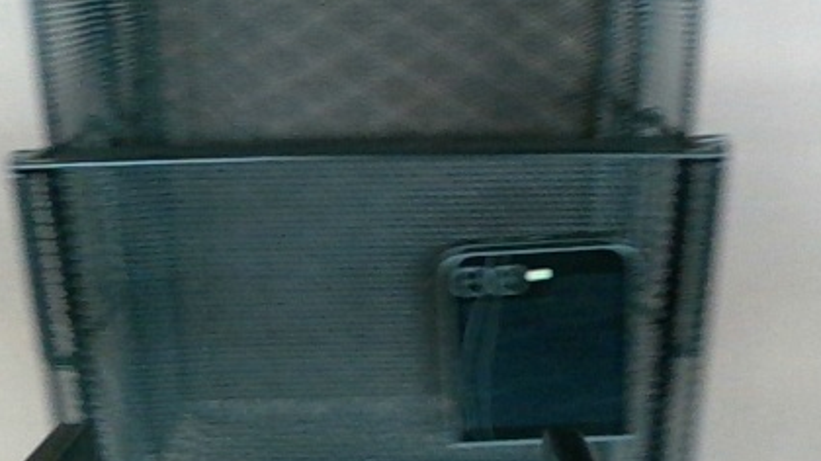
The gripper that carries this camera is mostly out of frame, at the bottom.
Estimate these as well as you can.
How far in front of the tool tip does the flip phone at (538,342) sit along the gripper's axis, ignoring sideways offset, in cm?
The flip phone at (538,342) is 12.5 centimeters ahead.
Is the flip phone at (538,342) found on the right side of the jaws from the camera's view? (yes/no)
yes
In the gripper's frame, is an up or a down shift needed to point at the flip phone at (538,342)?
It's down.
